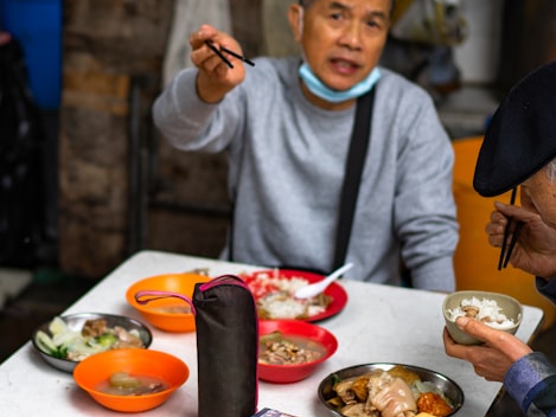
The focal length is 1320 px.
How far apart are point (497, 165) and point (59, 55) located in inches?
135

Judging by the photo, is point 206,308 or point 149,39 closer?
point 206,308

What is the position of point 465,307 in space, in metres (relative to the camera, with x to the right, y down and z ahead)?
(0.39, 0.21, 2.79)

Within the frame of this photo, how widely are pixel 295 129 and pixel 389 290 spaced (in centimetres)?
58

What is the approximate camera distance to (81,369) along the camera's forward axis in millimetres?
2637

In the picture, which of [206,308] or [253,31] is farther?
[253,31]

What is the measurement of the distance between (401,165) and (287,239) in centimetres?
36

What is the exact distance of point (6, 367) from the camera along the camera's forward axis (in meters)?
2.74

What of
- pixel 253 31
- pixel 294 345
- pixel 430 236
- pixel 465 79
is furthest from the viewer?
pixel 465 79

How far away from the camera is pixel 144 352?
107 inches

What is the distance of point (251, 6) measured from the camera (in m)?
4.83

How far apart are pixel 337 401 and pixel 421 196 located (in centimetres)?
105

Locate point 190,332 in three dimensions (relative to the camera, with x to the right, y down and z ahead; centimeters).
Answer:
(-19, 27, 293)

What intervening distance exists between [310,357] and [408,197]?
0.89m

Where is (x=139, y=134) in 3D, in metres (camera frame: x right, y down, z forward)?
(-0.53, -0.28, 5.04)

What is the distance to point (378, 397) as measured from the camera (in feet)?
8.29

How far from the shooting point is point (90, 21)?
16.4 feet

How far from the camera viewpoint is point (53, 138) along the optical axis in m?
5.73

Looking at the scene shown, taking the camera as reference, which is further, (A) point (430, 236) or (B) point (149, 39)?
(B) point (149, 39)

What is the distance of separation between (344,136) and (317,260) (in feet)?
1.11

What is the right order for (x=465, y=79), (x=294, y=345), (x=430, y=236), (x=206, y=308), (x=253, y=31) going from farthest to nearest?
(x=465, y=79) > (x=253, y=31) > (x=430, y=236) > (x=294, y=345) > (x=206, y=308)

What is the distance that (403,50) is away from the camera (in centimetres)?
528

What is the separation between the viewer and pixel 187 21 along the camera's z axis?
4.86 m
